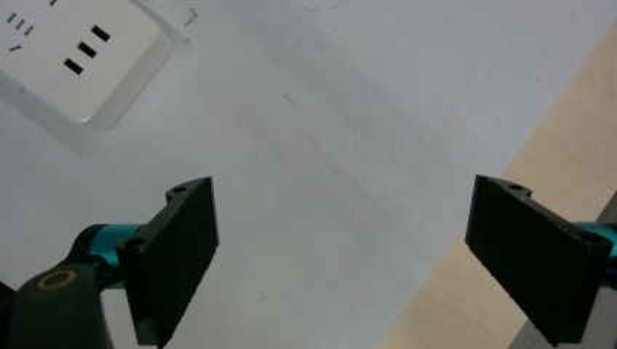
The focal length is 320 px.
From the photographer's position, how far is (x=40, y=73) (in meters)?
0.204

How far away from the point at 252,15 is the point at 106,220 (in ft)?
0.632

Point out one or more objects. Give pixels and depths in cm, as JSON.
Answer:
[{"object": "strip", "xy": [80, 47], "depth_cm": 20.6}]

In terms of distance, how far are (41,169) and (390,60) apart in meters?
0.281

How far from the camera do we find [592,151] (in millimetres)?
288

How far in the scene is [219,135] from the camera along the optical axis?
24.5 centimetres

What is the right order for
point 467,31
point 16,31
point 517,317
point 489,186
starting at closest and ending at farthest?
1. point 489,186
2. point 16,31
3. point 467,31
4. point 517,317

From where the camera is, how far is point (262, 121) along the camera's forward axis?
24.8 centimetres

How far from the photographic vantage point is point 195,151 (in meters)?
0.243

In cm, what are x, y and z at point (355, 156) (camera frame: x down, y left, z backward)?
(-1.4, -3.9, -25.6)

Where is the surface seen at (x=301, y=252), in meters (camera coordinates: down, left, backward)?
(0.063, 0.005, -0.253)

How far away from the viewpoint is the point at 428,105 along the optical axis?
262mm

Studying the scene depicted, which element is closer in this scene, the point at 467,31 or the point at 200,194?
the point at 200,194

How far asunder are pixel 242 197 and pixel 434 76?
0.186m

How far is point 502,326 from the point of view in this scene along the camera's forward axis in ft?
0.932

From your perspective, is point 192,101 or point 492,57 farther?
point 492,57

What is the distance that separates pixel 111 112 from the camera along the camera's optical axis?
0.223 m

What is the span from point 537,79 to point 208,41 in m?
0.278
